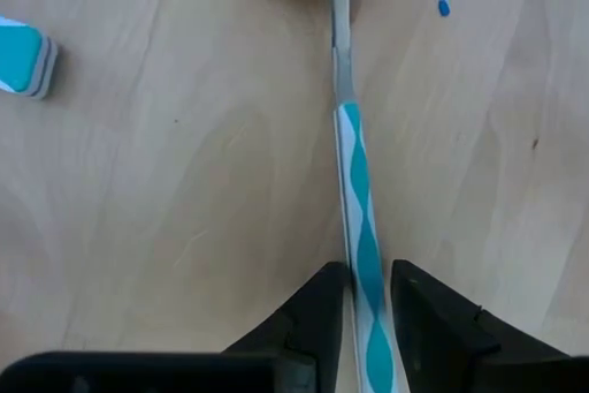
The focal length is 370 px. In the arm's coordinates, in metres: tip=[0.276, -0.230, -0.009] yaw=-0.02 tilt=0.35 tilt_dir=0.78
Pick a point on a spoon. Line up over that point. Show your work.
Spoon: pixel (361, 219)
Spot straight below the gripper: (357, 276)
Gap right in the picture: about -0.001 m
Gap up in the picture: about 0.017 m
Picture right, in the arm's axes = (cos(yaw), sin(yaw)) = (cos(-0.02), sin(-0.02)) = (1.000, -0.020)
Picture up, in the arm's axes = (-sin(yaw), cos(yaw)) = (0.020, 1.000)
Move = gap right * picture right + gap up * picture up = -0.001 * (1.000, -0.020) + 0.017 * (0.020, 1.000) = (-0.001, 0.017) m
Target = tip + move = (0.276, -0.230) + (-0.001, 0.017) = (0.275, -0.213) m
Distance to move = sqrt((-0.001)^2 + 0.017^2) = 0.017 m
Already lined up (within 0.02 m)? 0.017 < 0.02, so yes
